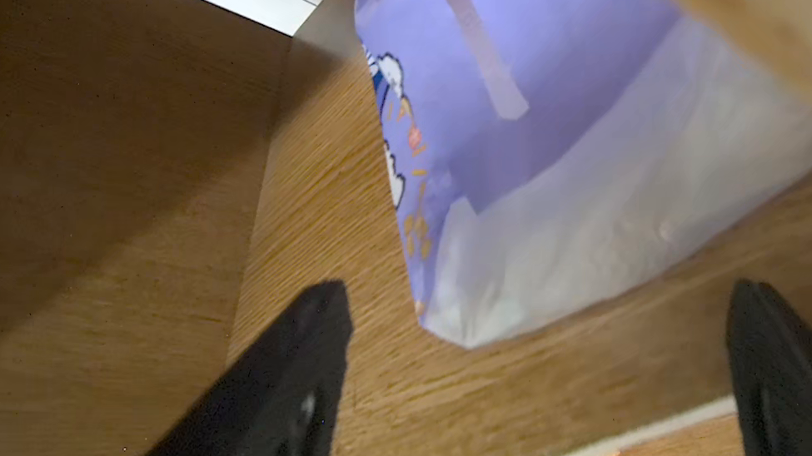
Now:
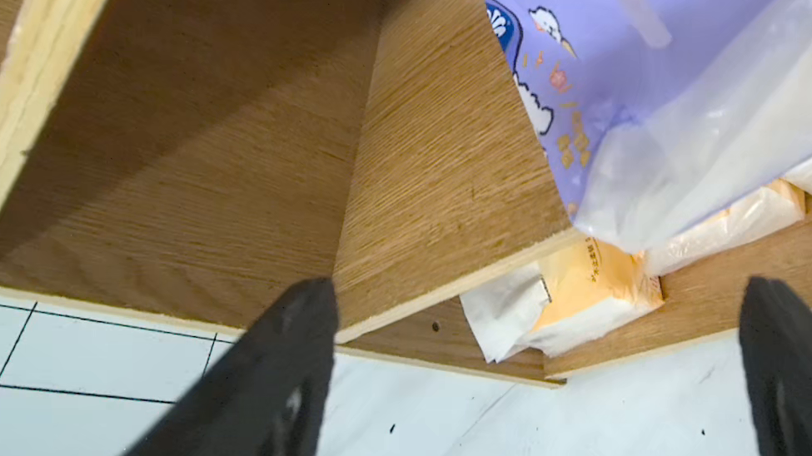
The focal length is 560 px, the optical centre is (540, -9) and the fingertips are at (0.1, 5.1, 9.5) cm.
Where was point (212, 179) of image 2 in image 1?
[21, 394]
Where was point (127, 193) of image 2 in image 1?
out of view
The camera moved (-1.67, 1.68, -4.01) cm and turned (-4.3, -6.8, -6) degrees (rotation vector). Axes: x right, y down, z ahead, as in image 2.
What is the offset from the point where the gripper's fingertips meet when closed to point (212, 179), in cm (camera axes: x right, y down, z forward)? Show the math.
In image 1: (21, 394)
Lens distortion: small
With the camera's turn undone = (21, 394) rotated by (4.3, 6.8, 6) degrees = (120, 255)
Shift in x = 120 - 212 = -92 px
Pixels from centre = 120 - 540 = -420 px
Depth = (focal length * move right - pixels from centre * move ahead) / shift = (560 * (-1.67) - (-420) * (-4.01)) / (-92) = (-935.2 - 1684.2) / (-92) = -2619.4 / (-92) = 28.5 cm
Right of the camera: about -16.7 cm
Down from the camera: about 8.9 cm
Offset = (right, down, depth) - fingertips = (-16.7, 8.9, 28.5) - (0.1, 5.1, 9.5) = (-16.8, 3.8, 19.0) cm
Is that point where the fingertips would close? no
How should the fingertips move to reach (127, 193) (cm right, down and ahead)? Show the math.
In image 1: out of view, so can't triangulate
Depth: about 26.5 cm
Right of the camera: about -19.6 cm
Down from the camera: about 8.9 cm
Offset = (right, down, depth) - fingertips = (-19.6, 8.9, 26.5) - (0.1, 5.1, 9.5) = (-19.7, 3.8, 17.0) cm
Is that point where the fingertips would close? no
